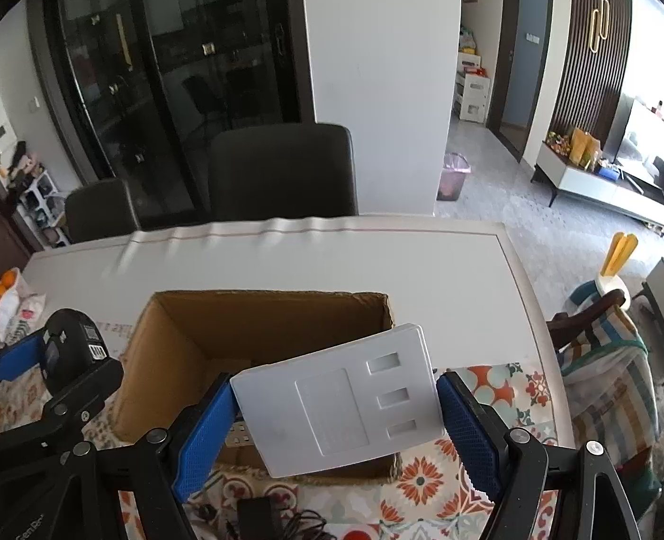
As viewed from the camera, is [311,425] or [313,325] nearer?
[311,425]

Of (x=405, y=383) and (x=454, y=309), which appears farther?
(x=454, y=309)

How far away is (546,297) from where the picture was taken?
1.245m

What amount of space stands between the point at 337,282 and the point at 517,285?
0.302 meters

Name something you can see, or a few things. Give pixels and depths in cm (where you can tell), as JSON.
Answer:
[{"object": "reel", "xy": [71, 347]}, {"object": "cardboard box", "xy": [248, 333], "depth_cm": 28.7}, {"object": "flat white plastic panel", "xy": [338, 404], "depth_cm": 9.7}, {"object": "cable", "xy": [258, 522]}, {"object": "patterned runner", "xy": [428, 489], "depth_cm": 24.1}, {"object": "white table", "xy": [286, 257], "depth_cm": 48.7}]

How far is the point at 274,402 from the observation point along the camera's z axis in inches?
3.87

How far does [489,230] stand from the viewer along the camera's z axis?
506 mm

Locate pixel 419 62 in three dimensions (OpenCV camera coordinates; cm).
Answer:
(34.6, -86.1, 93.8)

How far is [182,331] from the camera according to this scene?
0.988ft

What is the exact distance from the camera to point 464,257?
463 mm

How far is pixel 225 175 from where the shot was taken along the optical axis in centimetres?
68.0

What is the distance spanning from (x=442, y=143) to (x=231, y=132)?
0.986 meters

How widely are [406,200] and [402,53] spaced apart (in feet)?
2.522

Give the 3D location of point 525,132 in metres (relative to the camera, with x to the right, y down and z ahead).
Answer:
(1.700, -1.277, 1.975)

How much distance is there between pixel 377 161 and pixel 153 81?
1.228 metres

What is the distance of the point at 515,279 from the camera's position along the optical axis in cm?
42.5

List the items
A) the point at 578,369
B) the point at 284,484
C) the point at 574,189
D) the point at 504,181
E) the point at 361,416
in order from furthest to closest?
the point at 504,181
the point at 574,189
the point at 578,369
the point at 284,484
the point at 361,416

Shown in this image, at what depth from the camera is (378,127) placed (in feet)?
3.912
